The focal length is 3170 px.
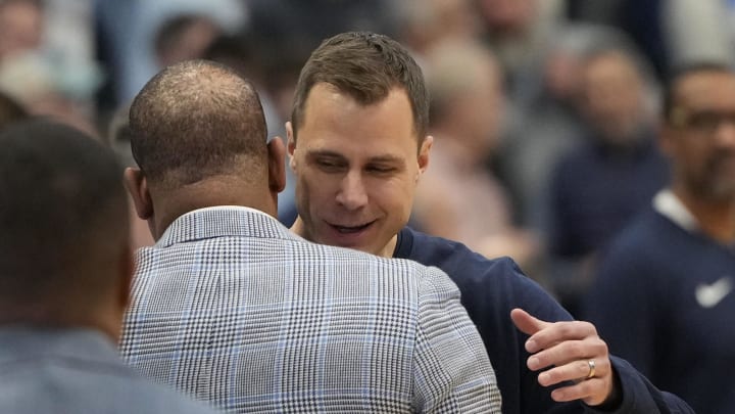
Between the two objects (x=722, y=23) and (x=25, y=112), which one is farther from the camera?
(x=722, y=23)

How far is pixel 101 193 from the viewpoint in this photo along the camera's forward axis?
4.52 meters

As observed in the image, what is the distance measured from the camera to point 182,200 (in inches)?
252

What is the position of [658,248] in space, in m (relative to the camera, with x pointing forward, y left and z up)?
(11.83, -1.09, -0.16)

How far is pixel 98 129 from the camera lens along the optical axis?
15.0m

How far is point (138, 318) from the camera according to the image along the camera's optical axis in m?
6.09

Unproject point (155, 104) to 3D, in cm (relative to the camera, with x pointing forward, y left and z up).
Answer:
(667, 45, 22)

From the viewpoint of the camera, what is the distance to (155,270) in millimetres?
6223

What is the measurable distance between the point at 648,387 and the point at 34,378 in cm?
312

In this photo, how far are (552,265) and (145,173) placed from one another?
9.22 m

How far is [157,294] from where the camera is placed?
6.14 meters

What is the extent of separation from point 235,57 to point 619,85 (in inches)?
99.3

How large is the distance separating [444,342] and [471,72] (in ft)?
31.7

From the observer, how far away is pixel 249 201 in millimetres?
6430

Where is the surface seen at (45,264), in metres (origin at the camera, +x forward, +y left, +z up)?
(4.38, 0.45, -0.08)

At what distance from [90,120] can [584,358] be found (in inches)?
357

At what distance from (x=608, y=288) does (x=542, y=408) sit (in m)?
4.49

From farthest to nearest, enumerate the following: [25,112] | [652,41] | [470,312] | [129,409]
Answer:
[652,41], [25,112], [470,312], [129,409]

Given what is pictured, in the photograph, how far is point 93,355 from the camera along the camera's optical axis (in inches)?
169

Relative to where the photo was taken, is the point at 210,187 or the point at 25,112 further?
the point at 25,112

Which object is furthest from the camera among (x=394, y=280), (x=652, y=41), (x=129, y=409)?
(x=652, y=41)

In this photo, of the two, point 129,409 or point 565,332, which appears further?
point 565,332

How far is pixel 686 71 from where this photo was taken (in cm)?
1316
